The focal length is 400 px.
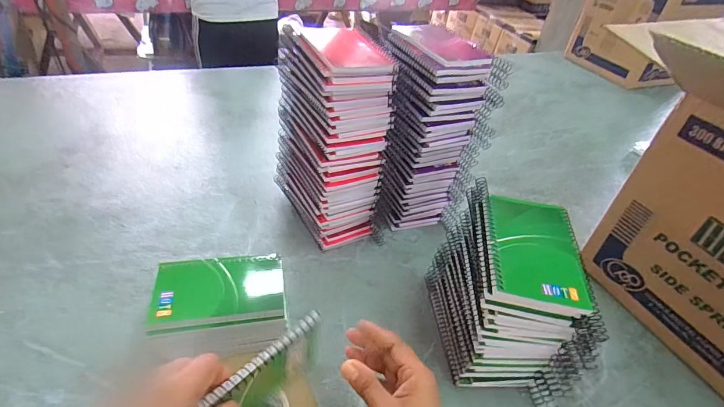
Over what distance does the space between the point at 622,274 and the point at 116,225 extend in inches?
29.03

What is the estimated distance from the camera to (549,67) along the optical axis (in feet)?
4.782

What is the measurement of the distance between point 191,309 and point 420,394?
0.240 m

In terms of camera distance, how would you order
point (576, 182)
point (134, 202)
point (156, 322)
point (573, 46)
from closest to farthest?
point (156, 322) < point (134, 202) < point (576, 182) < point (573, 46)

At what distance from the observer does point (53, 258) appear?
1.778 ft

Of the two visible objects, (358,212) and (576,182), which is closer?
(358,212)

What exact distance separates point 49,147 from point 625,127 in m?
1.287

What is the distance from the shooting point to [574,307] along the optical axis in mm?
337

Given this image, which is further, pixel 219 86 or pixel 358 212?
pixel 219 86

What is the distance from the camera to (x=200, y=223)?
62.8cm

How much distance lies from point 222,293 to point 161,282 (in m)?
0.066

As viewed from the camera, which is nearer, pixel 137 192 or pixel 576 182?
pixel 137 192

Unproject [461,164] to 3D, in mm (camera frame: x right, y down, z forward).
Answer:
(153, -60, 616)

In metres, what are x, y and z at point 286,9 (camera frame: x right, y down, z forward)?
(-0.379, -0.967, 2.006)

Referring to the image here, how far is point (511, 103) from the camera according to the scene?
1110mm

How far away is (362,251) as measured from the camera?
24.06 inches

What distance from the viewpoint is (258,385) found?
1.437ft

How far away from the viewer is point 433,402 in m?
0.313

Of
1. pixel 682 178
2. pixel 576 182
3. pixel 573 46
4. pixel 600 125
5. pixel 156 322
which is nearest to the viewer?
pixel 156 322

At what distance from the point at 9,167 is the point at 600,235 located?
0.966m

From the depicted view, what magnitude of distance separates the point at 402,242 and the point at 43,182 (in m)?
0.599

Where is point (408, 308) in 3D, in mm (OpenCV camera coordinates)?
(61, 139, 532)

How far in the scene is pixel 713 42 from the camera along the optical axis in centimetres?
58.9
